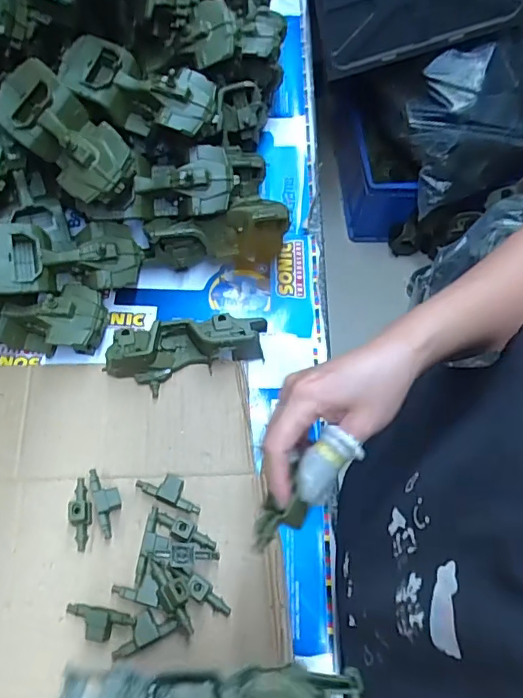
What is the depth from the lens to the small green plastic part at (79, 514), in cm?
50.5
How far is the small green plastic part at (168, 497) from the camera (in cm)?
51.2
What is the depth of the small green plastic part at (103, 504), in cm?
50.9
